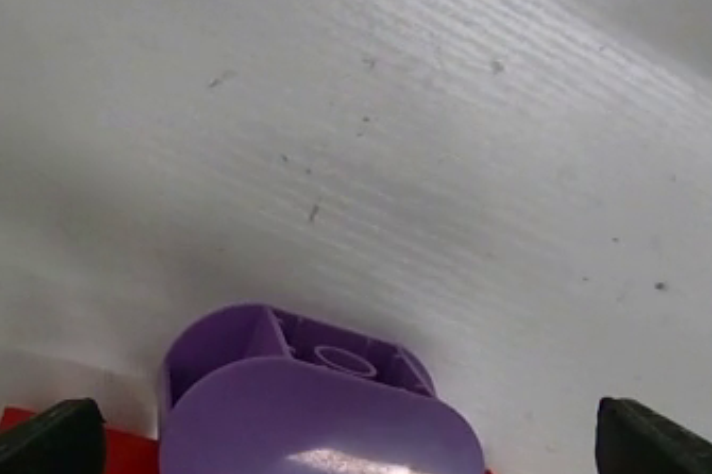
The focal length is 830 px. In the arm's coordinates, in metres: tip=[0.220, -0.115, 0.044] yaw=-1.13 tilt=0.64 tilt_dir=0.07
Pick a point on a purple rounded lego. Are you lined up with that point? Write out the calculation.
Purple rounded lego: at (311, 447)
Spot straight below the gripper: (343, 417)
Gap right in the picture ≈ -0.006 m
Gap up in the picture ≈ -0.005 m
Picture right, in the arm's axes = (cos(yaw), sin(yaw)) = (cos(-1.13), sin(-1.13)) = (0.427, -0.904)
Picture up, in the arm's axes = (-sin(yaw), cos(yaw)) = (0.904, 0.427)
Move = gap right · picture right + gap up · picture up = -0.006 · (0.427, -0.904) + (-0.005) · (0.904, 0.427) = (-0.007, 0.003) m
Goal = tip + move = (0.220, -0.115) + (-0.007, 0.003) = (0.213, -0.112) m
Length of the move = √((-0.007)² + 0.003²) = 0.008 m
Lined up (within 0.02 m)? 0.008 < 0.02, so yes
